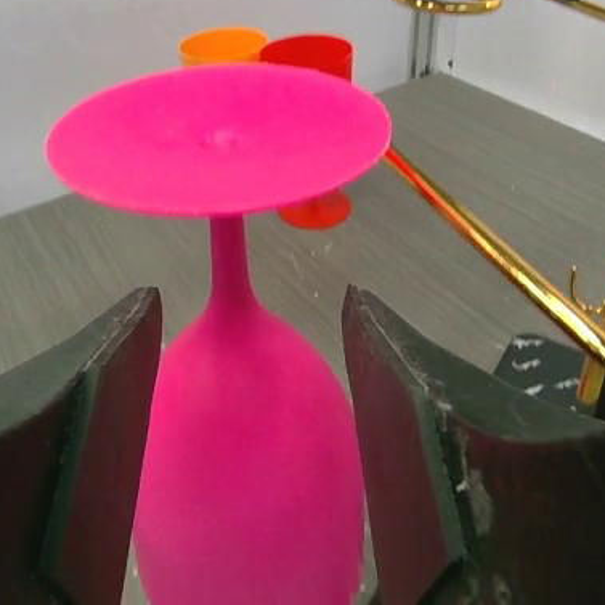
The horizontal offset in the image from the tool tip to the stem is 0.5 centimeters left.
The camera is separated from the stem by 15.8 centimeters.
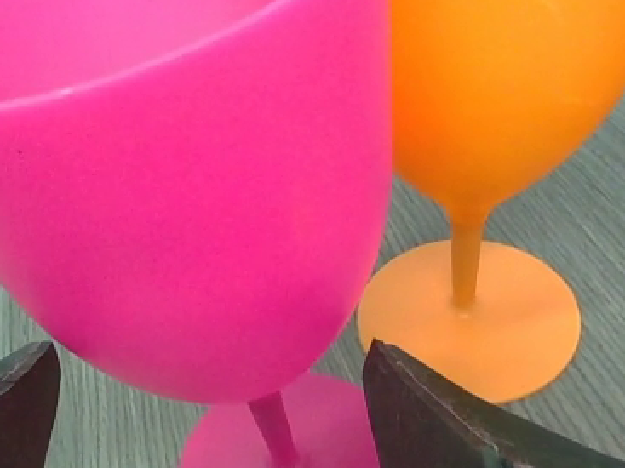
The horizontal offset in the image from the tool tip to the stem at 286,453 is 2.2 centimeters right.
The camera is separated from the stem at 286,453 by 20.0 centimeters.
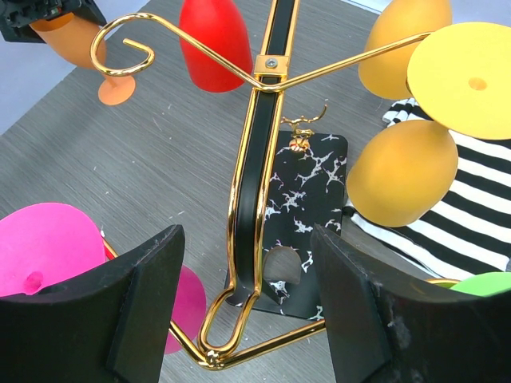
The horizontal offset in the image from the tool tip to the striped cloth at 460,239 is 26.9 centimeters right.
The camera is separated from the striped cloth by 39.6 centimeters.
